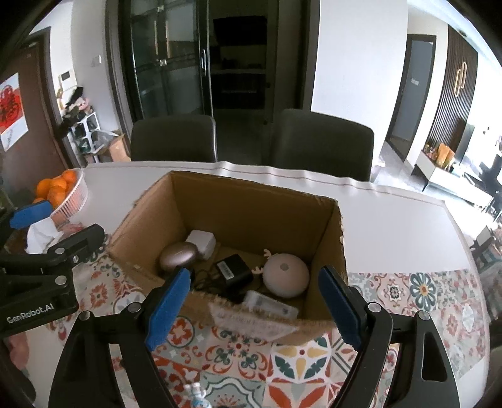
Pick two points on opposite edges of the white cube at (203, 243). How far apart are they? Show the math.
Real size ≈ 5.4 cm
Endpoints: (193, 229), (212, 254)
Size in pixels = √((212 - 193)² + (254 - 229)²) = 31 px
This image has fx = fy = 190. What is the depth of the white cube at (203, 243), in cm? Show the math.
Depth = focal length × real size / size in pixels = 190 × 5.4 / 31 = 33.1 cm
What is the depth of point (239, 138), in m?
2.230
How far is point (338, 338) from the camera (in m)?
0.233
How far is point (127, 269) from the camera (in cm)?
16.7
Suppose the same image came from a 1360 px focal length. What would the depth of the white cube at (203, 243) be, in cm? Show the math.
Depth = focal length × real size / size in pixels = 1360 × 5.4 / 31 = 236.9 cm
